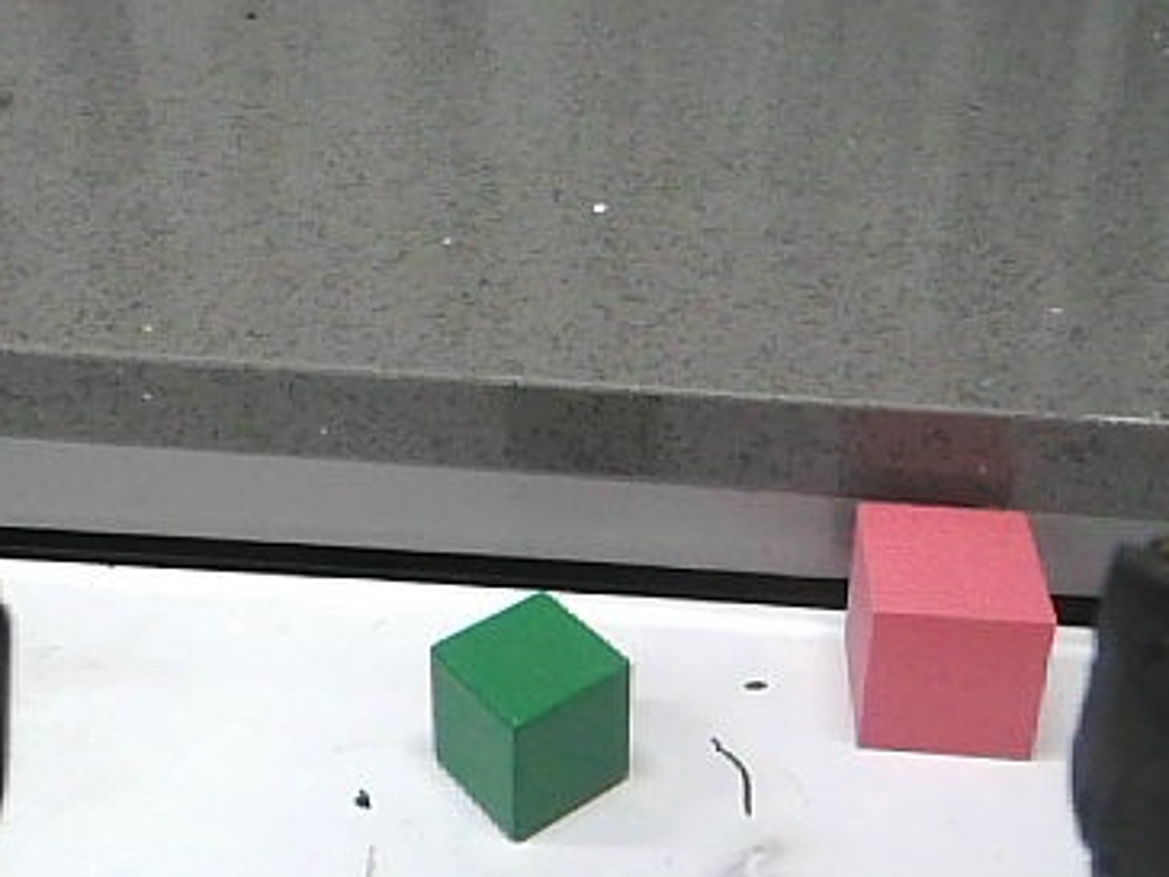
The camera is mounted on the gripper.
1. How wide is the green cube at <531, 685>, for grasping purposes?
72 millimetres.
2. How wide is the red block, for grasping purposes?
66 millimetres.
